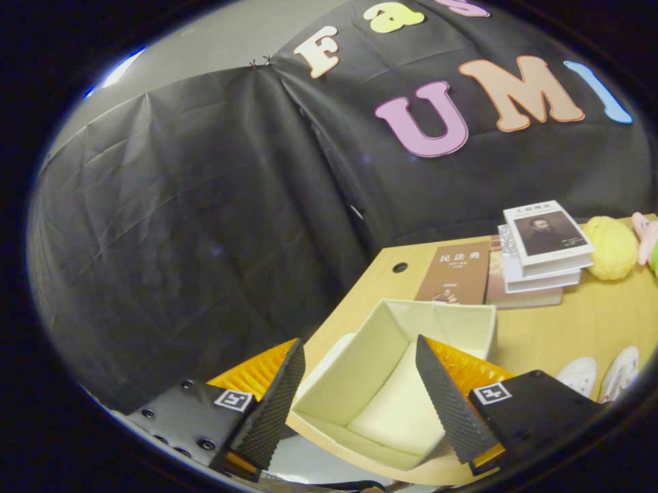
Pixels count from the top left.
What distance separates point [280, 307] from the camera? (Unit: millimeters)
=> about 806 mm
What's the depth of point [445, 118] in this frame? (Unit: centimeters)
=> about 57.8 cm
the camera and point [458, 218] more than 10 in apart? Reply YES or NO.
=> YES
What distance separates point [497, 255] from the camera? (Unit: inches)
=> about 17.3 in
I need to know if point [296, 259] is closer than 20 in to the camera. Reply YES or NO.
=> NO
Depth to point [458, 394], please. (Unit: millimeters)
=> about 61 mm
